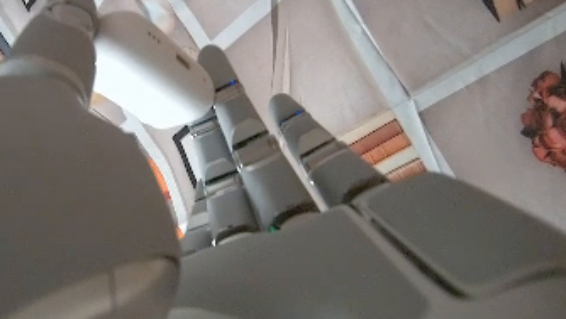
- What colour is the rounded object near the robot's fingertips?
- White
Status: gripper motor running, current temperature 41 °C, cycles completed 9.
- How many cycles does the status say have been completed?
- The status says 9 cycles have been completed.
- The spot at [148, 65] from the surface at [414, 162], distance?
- 35.2 cm
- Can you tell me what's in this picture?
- A grey robotic hand is seen up close next to a smooth, rounded white object, with a pale surface crossed by light strips and some reddish flowers behind it.
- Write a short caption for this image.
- A grey robot hand reaches out beside a rounded white object.
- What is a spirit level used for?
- A spirit level is used to check whether a surface is perfectly horizontal or vertical.
